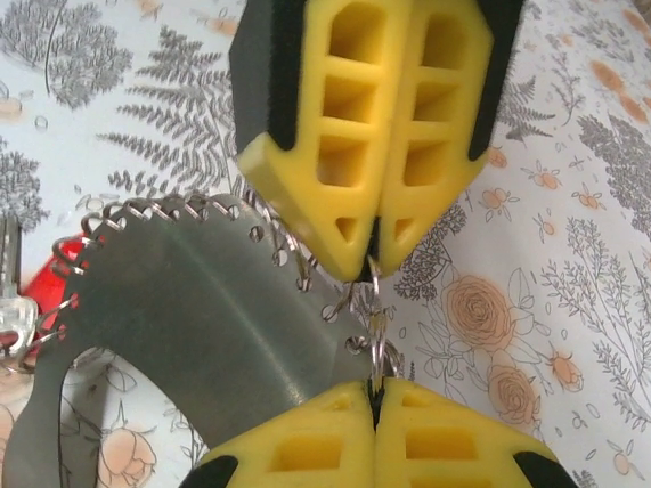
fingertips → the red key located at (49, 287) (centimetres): 12.6
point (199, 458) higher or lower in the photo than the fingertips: lower
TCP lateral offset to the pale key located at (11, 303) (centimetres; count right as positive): -12.1
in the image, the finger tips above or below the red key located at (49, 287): below
